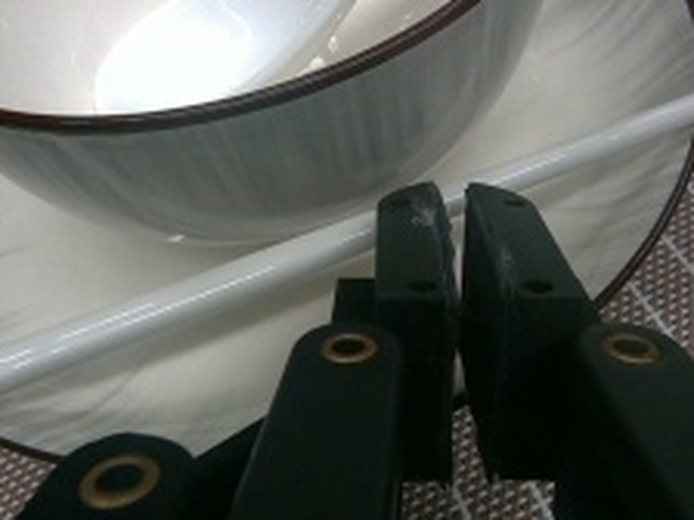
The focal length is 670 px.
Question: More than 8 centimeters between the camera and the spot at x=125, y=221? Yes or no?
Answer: yes

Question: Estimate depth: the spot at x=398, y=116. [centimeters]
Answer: ~8.9 centimeters

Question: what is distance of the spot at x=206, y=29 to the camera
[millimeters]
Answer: ~148 millimeters

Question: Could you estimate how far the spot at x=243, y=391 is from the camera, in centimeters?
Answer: ~11.0 centimeters

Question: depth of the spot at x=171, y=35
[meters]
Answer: ~0.149 meters

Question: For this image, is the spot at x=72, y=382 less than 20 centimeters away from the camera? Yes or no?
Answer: yes

